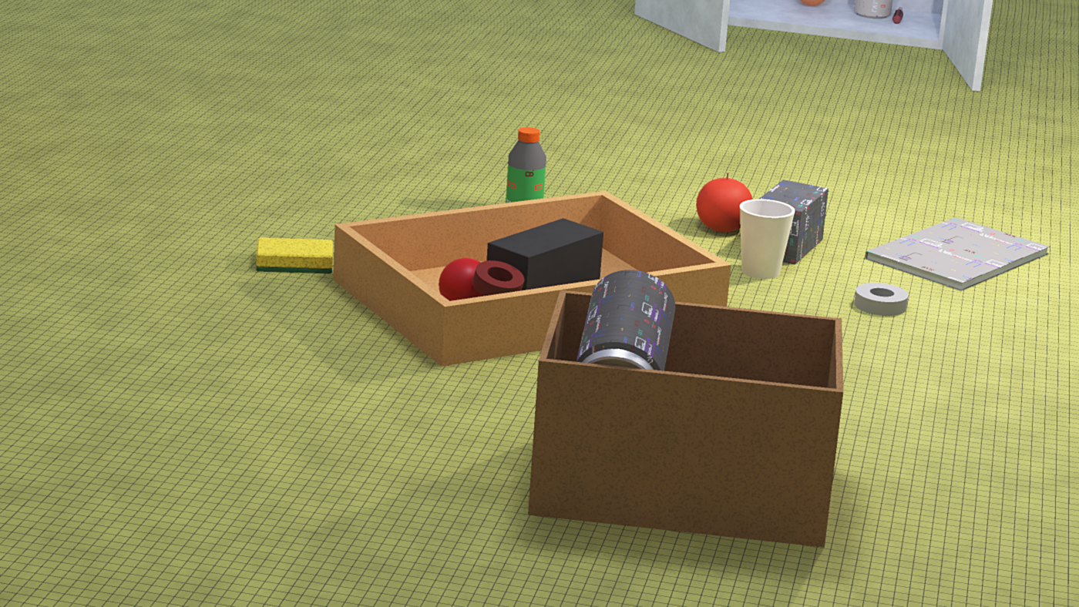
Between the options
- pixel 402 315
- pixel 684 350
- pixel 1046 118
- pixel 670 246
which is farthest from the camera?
pixel 1046 118

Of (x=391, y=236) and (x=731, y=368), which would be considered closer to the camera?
(x=731, y=368)

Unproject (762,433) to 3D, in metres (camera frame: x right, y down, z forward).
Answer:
(0.220, 0.128, 2.228)

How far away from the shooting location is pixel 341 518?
2.26m

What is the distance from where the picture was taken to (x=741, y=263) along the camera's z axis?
9.815 feet

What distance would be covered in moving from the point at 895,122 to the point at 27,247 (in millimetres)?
1489

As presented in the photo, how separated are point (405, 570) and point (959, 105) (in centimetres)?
194.9

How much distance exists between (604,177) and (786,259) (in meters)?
0.40

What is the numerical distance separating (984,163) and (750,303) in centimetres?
79.3

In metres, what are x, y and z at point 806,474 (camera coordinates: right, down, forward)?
(0.265, 0.169, 2.238)

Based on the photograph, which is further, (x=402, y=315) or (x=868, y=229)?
(x=868, y=229)

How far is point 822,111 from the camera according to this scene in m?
3.74

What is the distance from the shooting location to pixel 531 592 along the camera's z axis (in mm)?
2139

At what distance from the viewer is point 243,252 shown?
294.5cm

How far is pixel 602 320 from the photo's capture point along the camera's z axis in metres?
2.27

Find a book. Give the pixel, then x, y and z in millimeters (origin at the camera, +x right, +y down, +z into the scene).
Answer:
[957,253], at (570, -68, 3082)

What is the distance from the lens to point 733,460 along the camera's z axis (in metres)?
2.24

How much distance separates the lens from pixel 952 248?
310.2cm
